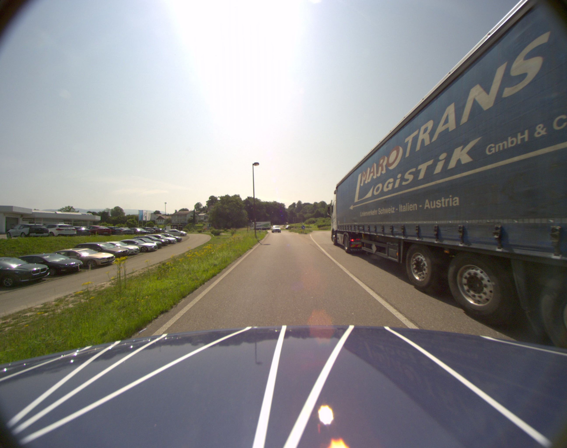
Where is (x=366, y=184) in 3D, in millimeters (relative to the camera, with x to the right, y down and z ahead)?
(2941, -1489, 7173)

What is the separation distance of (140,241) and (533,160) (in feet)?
105

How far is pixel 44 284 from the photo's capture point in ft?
42.6

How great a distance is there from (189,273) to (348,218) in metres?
7.13

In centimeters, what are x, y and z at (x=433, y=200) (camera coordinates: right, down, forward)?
(275, -48, 369)

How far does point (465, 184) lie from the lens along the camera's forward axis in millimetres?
2977

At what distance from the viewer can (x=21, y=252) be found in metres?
17.4

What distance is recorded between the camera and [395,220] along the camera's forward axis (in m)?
5.04

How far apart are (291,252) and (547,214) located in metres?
9.84

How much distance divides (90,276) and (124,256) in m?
6.47

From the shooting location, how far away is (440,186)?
3.48 meters

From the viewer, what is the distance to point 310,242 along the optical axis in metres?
17.0

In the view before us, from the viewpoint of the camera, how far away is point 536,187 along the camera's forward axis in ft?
6.94

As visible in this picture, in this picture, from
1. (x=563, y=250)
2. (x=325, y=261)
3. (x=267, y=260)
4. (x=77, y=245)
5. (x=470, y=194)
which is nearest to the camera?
(x=563, y=250)

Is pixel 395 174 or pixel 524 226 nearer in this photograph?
pixel 524 226

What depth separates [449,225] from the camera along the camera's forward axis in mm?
3305

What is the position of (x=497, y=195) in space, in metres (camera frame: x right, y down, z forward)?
(2.69, -0.38, 2.51)

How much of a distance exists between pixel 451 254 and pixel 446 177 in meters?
1.27

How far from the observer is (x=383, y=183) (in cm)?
573

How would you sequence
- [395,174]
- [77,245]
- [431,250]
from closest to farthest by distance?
1. [431,250]
2. [395,174]
3. [77,245]

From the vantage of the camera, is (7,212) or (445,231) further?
(7,212)

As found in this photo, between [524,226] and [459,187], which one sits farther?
[459,187]

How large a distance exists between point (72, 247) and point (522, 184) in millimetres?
31809
